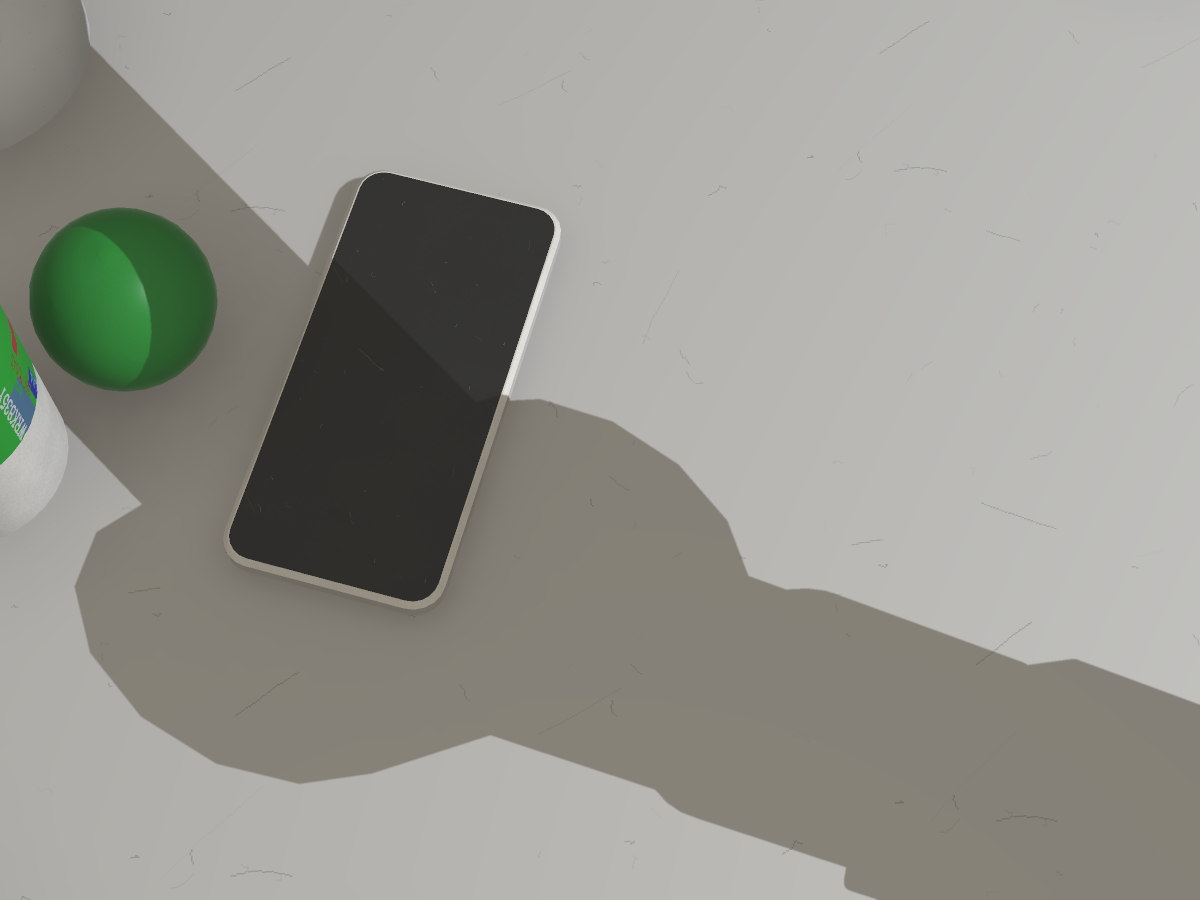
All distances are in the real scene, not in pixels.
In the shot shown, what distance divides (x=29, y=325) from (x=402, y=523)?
144 mm

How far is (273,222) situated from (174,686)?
0.529ft

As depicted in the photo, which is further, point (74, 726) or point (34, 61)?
point (34, 61)

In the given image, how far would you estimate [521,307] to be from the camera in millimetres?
647

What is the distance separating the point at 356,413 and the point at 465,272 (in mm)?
60

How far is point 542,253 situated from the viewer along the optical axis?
65.6cm

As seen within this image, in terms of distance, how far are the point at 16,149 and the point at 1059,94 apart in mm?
355

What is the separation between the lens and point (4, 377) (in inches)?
22.33

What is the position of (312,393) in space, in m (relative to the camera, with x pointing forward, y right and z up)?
(0.634, -0.090, 0.018)

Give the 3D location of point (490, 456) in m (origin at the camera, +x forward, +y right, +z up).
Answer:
(0.632, -0.034, -0.002)

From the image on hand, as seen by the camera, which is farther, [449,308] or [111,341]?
[449,308]

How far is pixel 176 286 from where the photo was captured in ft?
1.985

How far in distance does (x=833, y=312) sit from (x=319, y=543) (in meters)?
0.182

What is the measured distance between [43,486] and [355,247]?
4.92 inches

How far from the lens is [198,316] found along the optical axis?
0.613 meters

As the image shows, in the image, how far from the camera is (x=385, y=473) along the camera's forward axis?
0.623 metres

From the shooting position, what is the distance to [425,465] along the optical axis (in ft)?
2.049

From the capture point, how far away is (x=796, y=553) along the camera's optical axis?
62.2 centimetres

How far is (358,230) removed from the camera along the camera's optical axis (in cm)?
65.9

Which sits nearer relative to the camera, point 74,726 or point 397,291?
point 74,726

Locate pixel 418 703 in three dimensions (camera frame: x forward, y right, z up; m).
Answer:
(0.601, -0.054, -0.075)
